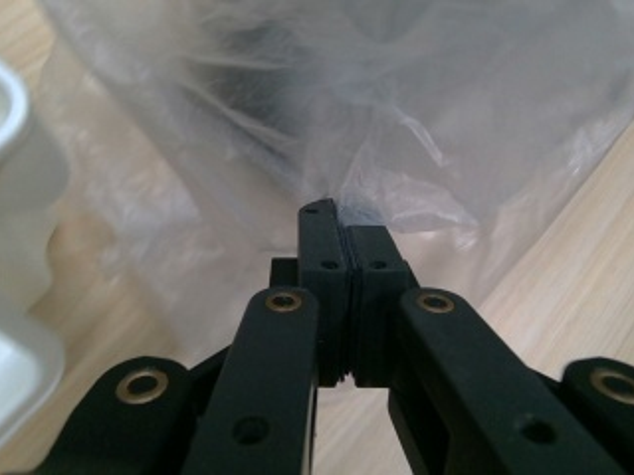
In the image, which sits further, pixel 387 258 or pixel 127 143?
pixel 127 143

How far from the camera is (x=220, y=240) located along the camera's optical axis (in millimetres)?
144

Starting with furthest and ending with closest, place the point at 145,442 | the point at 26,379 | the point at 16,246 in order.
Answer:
the point at 26,379
the point at 16,246
the point at 145,442

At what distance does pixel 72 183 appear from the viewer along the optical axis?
5.76 inches

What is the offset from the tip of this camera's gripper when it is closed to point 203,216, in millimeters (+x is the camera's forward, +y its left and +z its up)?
(33, 46, 14)

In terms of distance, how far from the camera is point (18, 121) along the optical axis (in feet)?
0.246

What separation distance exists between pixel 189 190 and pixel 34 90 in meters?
0.076

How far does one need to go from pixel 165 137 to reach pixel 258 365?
0.112m

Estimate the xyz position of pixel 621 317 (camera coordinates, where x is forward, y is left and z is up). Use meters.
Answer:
(0.169, -0.118, -0.031)

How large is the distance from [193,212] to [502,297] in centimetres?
11.8

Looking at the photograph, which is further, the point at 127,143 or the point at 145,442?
the point at 127,143

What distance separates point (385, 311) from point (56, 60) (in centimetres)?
16.6

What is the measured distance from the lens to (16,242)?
0.101 meters

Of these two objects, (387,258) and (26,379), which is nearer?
(387,258)

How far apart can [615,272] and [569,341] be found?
39mm

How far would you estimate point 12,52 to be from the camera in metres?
0.164

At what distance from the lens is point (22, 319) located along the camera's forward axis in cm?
10.4

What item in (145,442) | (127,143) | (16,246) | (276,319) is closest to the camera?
(145,442)

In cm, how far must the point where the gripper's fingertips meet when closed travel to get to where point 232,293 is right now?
4.4

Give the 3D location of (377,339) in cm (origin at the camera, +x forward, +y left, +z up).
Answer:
(8.3, -1.2, -2.0)

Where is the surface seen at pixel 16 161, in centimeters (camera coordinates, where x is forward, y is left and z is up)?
(8.2, 5.9, 1.5)

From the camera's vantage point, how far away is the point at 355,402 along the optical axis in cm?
14.0

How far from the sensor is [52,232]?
14.2 centimetres

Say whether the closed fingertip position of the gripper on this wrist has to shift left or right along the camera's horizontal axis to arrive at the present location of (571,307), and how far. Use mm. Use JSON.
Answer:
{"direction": "right", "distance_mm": 90}

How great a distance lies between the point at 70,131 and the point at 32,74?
3.4cm

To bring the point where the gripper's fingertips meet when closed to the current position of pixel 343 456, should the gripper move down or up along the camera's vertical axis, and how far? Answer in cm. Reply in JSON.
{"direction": "down", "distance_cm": 6.2}

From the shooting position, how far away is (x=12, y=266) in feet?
0.346
